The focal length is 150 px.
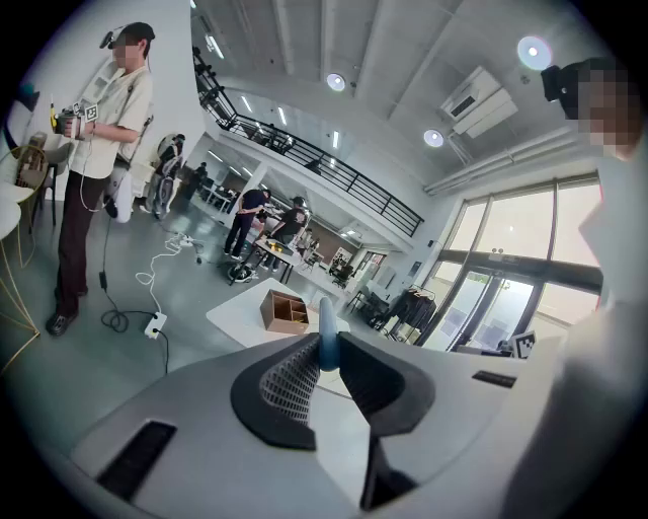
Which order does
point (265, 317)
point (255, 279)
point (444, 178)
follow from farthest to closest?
1. point (444, 178)
2. point (255, 279)
3. point (265, 317)

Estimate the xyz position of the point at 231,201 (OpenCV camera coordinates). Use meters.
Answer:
(-3.307, -1.991, 4.698)

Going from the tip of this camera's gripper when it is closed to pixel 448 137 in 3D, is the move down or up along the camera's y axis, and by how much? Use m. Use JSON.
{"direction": "up", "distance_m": 2.896}

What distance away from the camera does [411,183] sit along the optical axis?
438.2 centimetres

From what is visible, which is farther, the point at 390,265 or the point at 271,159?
the point at 390,265

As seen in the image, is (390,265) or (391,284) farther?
(390,265)

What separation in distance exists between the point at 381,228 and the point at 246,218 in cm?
353.8

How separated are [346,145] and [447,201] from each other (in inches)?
162.20

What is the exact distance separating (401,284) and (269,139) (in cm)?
617.0

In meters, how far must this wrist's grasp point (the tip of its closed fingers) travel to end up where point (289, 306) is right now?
0.630

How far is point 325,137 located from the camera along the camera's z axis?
5353 millimetres

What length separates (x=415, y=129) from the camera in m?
3.281

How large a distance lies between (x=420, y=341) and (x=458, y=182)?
4.071 meters

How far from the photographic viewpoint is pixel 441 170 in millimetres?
4074

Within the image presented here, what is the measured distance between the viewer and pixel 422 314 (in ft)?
8.900

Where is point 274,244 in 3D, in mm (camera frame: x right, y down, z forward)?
(-713, -185, 2080)

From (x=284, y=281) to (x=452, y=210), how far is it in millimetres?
4733

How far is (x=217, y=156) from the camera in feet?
14.309

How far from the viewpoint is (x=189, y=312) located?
1.151 m

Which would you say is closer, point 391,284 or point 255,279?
point 255,279

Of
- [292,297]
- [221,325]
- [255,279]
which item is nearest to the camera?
[221,325]

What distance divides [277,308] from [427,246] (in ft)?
14.243

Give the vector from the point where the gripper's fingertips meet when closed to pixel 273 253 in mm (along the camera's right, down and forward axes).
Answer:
(-686, -107, 1831)

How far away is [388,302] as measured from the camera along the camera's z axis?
3.926 m

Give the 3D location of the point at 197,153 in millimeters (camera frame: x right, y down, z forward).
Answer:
(-4029, -3295, 3420)

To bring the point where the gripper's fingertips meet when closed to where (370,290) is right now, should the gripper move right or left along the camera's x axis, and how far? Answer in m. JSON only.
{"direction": "right", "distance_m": 1.300}

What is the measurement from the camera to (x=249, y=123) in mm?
3967
